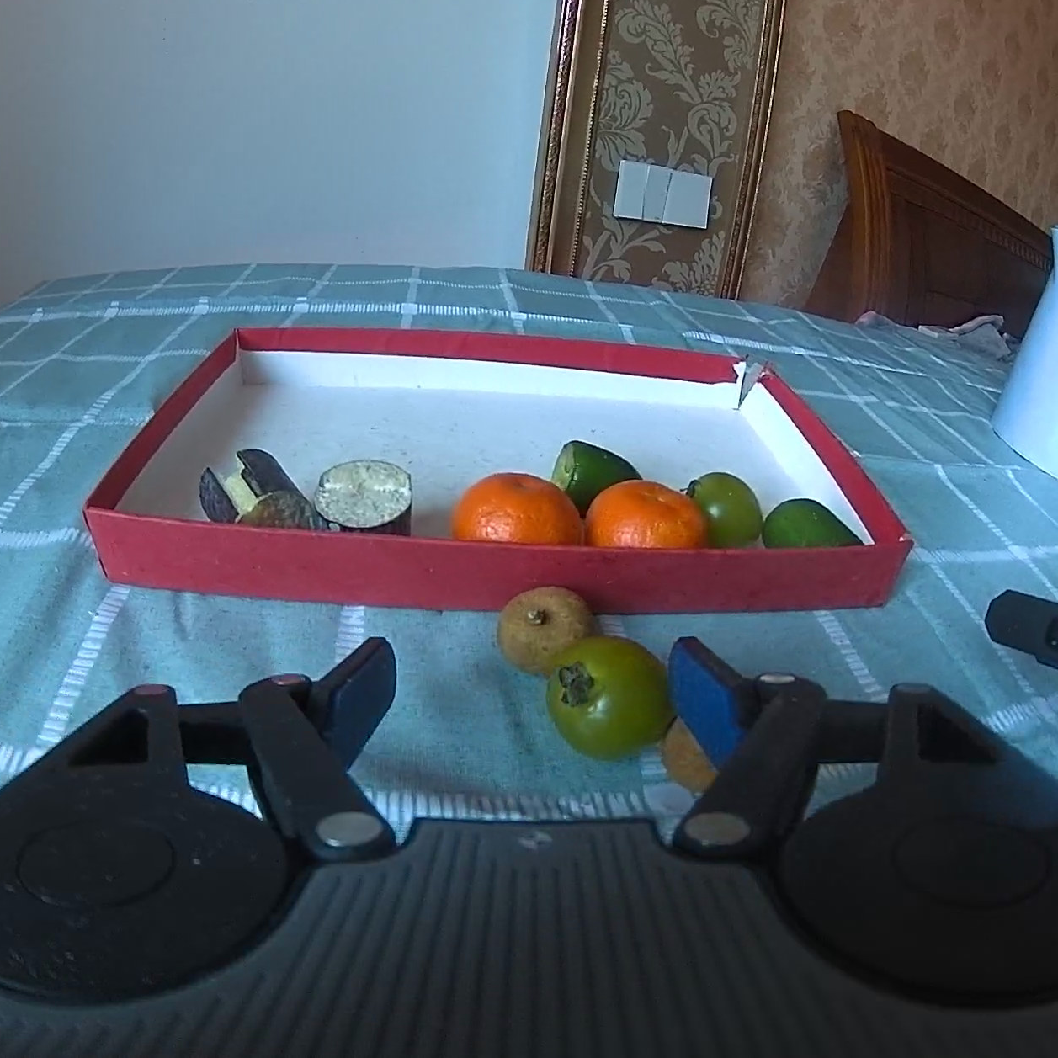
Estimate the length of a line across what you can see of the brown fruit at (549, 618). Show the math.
Actual size ~ 2.9 cm
Edge pixels: (505, 658), (576, 595)
Apparent size = sqrt((576 - 505)**2 + (658 - 595)**2) = 95 px
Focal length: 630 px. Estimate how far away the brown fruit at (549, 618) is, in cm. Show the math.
Depth = focal length * actual size / apparent size = 630 * 2.9 / 95 = 19.2 cm
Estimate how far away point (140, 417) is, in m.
0.296
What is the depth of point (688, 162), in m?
0.864
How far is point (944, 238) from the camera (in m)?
1.122
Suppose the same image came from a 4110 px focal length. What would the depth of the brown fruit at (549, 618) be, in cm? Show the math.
Depth = focal length * actual size / apparent size = 4110 * 2.9 / 95 = 125.5 cm
